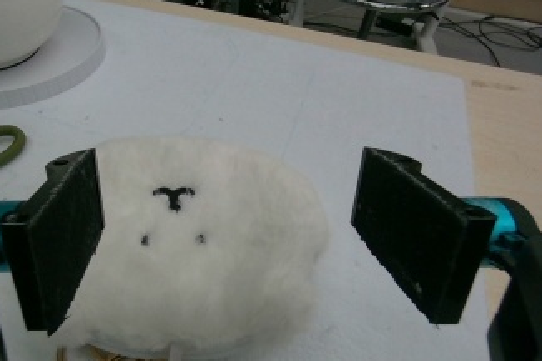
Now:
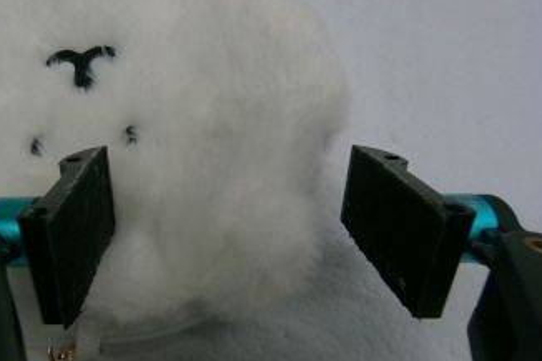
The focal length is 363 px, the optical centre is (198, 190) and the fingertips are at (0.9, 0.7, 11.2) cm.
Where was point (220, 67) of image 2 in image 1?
[256, 206]
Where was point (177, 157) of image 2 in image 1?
[230, 254]
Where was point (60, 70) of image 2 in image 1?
[161, 199]
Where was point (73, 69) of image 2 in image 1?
[168, 198]
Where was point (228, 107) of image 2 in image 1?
[261, 228]
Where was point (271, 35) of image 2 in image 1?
[287, 193]
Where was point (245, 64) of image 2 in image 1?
[271, 206]
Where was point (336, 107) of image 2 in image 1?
[323, 240]
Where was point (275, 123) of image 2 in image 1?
[293, 241]
